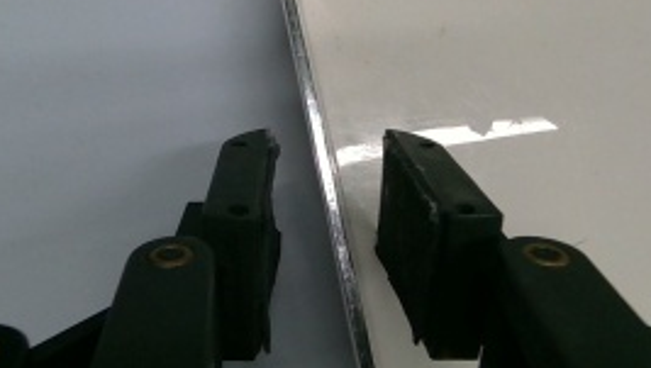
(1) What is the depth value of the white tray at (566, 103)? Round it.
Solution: about 5 in
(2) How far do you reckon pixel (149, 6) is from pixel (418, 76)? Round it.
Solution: about 3 in
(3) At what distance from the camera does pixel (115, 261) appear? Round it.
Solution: about 4 in
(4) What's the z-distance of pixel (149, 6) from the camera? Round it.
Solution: about 5 in
